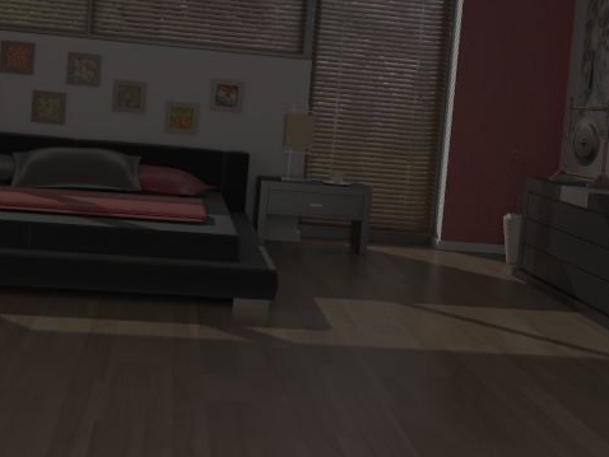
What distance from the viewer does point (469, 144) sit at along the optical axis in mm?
7669

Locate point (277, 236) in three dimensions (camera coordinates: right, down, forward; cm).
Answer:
(-18, 5, 748)

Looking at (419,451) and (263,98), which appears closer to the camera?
(419,451)

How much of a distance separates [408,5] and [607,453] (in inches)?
193

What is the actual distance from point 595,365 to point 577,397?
1.86 ft

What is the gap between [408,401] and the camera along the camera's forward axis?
3.71m

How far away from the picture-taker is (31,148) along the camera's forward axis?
7.07 metres

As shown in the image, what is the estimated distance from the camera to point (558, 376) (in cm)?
424

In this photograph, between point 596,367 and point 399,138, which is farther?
point 399,138

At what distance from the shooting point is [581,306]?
561cm

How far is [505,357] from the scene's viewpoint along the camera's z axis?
4498mm

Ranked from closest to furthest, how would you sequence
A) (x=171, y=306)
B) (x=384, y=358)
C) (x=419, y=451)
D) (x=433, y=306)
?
1. (x=419, y=451)
2. (x=384, y=358)
3. (x=171, y=306)
4. (x=433, y=306)

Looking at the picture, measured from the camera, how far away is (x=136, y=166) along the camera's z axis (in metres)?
6.77

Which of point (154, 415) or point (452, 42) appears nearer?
point (154, 415)

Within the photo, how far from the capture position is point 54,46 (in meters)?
7.19

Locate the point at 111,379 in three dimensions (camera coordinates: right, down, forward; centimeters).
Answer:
(-62, 48, 371)

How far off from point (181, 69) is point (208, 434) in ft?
14.5

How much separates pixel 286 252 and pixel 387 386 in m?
3.12

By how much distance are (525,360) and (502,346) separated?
9.5 inches

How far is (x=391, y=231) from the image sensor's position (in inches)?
309

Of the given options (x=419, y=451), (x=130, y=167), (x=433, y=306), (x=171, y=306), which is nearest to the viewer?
(x=419, y=451)

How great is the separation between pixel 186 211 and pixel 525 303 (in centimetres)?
180

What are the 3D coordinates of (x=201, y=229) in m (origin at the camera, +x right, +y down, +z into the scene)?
(-0.47, 0.00, 5.25)
